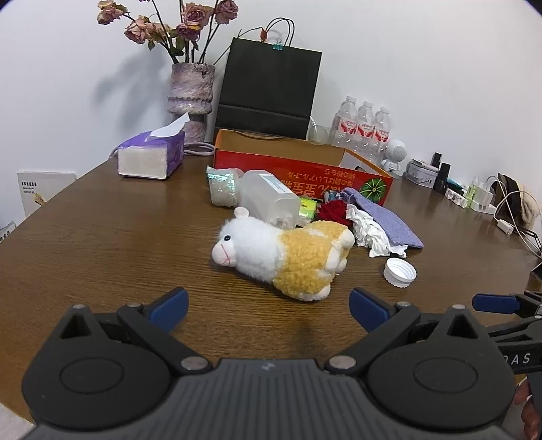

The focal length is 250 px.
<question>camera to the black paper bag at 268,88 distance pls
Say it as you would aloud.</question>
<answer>Sixty centimetres</answer>
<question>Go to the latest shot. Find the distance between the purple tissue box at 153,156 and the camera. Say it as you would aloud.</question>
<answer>Thirty-nine centimetres</answer>
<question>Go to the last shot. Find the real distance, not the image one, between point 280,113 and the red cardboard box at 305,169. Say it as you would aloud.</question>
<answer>Thirty-two centimetres</answer>
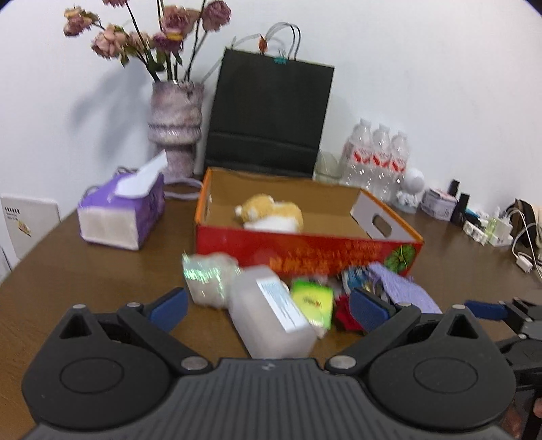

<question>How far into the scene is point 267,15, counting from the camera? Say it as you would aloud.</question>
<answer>Forty-seven centimetres</answer>
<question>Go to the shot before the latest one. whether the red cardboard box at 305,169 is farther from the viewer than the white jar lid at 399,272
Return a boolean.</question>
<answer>True</answer>
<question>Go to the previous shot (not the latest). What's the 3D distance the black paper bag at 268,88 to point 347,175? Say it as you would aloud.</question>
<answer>Thirty-six centimetres</answer>
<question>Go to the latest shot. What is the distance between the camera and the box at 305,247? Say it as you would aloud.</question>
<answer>Thirty centimetres</answer>
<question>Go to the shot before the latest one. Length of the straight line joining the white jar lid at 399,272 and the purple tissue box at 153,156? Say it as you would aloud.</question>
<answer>Forty-one centimetres</answer>
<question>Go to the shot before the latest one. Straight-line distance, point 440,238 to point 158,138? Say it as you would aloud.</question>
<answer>Fifty-four centimetres</answer>
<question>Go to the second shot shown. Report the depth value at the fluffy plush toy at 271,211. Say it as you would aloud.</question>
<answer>Thirty-seven centimetres</answer>
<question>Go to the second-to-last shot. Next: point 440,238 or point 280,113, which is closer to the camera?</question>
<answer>Point 440,238</answer>
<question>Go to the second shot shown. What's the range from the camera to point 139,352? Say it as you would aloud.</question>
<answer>Six centimetres</answer>
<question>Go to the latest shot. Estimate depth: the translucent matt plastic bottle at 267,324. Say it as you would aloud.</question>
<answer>Eighteen centimetres</answer>
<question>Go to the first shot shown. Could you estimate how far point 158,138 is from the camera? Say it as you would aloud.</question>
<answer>Thirty-nine centimetres</answer>
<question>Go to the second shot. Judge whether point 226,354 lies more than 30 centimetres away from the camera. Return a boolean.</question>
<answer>False</answer>
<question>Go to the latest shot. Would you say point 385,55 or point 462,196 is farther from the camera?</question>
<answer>Point 462,196</answer>
